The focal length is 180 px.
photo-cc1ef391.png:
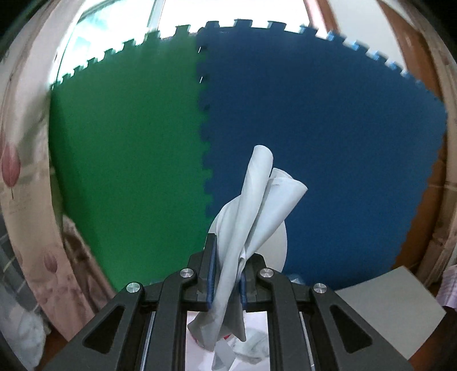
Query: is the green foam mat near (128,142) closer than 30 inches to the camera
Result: Yes.
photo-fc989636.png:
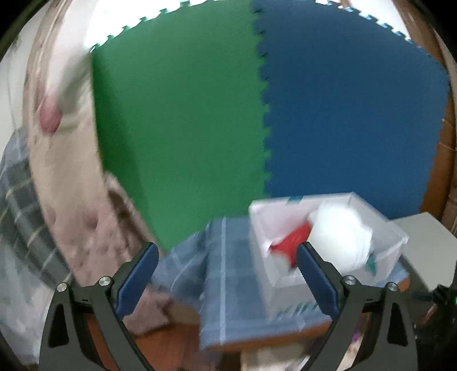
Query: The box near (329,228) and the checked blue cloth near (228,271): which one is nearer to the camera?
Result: The box.
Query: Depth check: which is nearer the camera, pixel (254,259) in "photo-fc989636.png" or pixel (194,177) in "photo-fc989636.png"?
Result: Pixel (254,259) in "photo-fc989636.png".
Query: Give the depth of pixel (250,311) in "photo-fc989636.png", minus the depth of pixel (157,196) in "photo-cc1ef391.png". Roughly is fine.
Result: -9 inches.
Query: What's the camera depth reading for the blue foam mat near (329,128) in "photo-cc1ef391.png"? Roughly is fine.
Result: 15 inches.
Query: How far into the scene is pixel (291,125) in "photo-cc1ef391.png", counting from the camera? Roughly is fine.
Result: 15 inches.
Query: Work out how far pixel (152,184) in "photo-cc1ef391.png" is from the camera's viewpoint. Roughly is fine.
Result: 19 inches.
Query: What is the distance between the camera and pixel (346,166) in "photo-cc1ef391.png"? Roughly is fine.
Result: 17 inches.
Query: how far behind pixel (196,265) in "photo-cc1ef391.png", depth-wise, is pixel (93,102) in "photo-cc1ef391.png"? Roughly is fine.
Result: 11 inches.
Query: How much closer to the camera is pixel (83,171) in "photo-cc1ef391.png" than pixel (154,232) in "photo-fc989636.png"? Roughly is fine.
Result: 8 inches.
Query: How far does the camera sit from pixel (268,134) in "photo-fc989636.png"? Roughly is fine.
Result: 20 inches.
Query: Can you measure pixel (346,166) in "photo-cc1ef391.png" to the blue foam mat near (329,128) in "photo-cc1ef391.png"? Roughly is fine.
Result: 5 inches.
